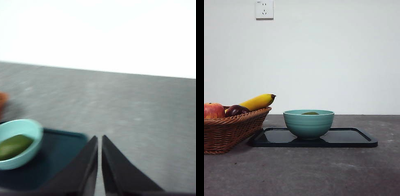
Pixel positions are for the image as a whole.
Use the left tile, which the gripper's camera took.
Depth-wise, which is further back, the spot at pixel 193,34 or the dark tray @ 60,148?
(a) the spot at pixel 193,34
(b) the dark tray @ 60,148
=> (a) the spot at pixel 193,34
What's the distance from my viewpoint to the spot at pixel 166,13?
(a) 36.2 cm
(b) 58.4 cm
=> (b) 58.4 cm
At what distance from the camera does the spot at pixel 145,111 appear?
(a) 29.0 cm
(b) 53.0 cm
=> (b) 53.0 cm
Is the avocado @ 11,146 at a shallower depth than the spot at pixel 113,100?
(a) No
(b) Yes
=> (b) Yes
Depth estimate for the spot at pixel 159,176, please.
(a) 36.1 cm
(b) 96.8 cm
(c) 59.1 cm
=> (a) 36.1 cm
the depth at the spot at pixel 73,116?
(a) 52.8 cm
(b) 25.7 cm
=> (a) 52.8 cm
